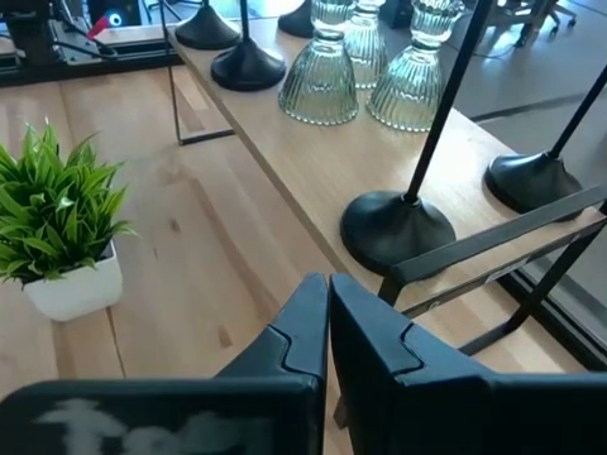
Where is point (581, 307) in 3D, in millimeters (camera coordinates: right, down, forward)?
(1015, 294, 1510)

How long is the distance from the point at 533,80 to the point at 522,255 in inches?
126.89

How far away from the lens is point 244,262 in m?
0.41

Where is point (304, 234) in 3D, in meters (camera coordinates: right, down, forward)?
(0.000, 0.007, 0.443)

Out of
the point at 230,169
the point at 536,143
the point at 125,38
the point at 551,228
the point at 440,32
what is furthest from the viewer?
the point at 536,143

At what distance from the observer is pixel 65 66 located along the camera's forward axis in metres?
0.61

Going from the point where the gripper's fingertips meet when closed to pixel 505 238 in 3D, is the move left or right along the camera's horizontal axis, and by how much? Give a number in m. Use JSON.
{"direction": "right", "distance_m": 0.094}

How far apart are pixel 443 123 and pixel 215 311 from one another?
25.5 cm

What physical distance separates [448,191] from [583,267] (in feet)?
5.65

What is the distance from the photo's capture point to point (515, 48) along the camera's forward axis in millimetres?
3312

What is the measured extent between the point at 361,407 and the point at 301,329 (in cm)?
2.0

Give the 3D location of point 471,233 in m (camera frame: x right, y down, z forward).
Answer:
(0.105, 0.004, 0.259)

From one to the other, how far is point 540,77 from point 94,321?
341.4 centimetres

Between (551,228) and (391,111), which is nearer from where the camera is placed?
(551,228)

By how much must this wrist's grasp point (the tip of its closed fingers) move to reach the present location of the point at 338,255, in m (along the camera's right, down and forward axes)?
(0.011, -0.001, 0.126)

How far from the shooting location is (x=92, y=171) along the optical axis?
29.0 centimetres

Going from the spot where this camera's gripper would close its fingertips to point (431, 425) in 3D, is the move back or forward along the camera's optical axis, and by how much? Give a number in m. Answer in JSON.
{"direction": "back", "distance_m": 0.059}

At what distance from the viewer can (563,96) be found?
9.011ft

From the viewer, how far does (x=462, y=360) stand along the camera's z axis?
0.207 ft

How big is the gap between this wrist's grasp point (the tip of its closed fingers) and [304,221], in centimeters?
15.3

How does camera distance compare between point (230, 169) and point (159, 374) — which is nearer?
point (159, 374)

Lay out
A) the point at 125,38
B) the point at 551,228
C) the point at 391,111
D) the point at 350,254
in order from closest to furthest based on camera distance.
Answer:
the point at 350,254 → the point at 551,228 → the point at 391,111 → the point at 125,38

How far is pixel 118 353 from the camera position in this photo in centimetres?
32.8

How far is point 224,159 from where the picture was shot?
522mm

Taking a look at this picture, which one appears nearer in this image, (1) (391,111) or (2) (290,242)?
(1) (391,111)

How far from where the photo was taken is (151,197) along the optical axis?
45.7 cm

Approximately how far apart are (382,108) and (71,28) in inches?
21.81
